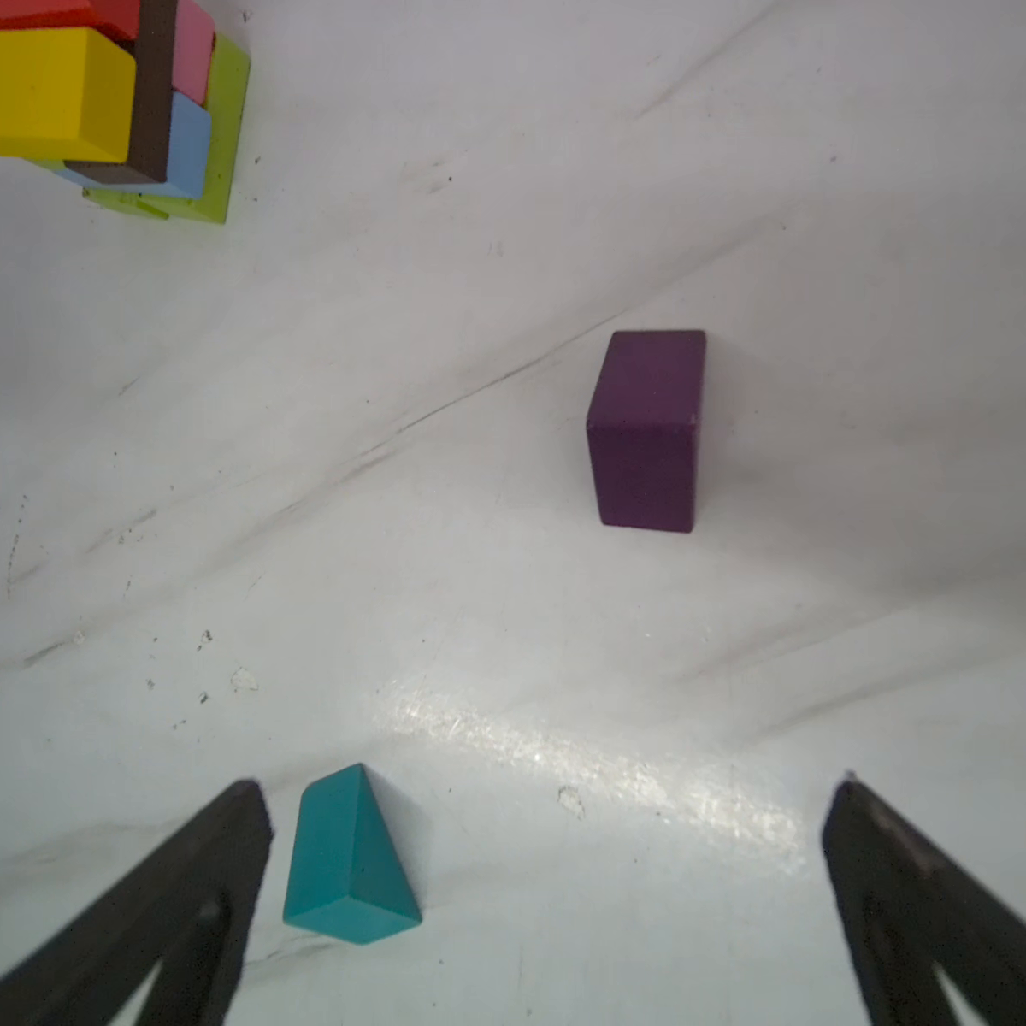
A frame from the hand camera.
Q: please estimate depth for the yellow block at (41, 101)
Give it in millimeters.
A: 175
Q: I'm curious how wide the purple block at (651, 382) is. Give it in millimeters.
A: 29
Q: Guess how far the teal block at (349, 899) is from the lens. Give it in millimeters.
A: 186
